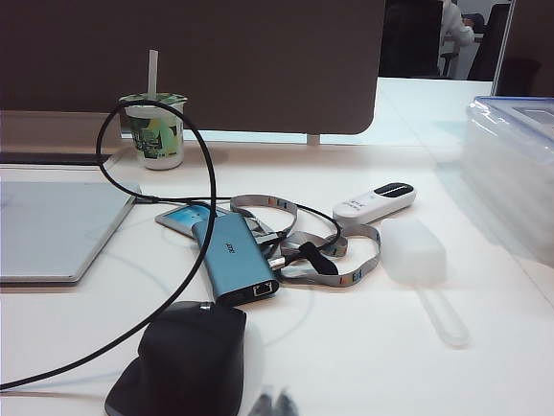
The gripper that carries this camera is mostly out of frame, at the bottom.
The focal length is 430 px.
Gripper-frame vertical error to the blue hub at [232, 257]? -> 5.9 inches down
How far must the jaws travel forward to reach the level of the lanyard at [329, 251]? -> roughly 11.7 inches
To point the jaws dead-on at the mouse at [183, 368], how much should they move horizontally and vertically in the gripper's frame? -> 2.7 inches to the left / 4.8 inches down
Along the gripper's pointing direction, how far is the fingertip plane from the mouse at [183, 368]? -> roughly 4.4 inches
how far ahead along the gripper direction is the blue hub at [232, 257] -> roughly 10.4 inches
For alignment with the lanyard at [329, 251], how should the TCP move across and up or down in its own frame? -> 0.8 inches to the right / 6.5 inches down
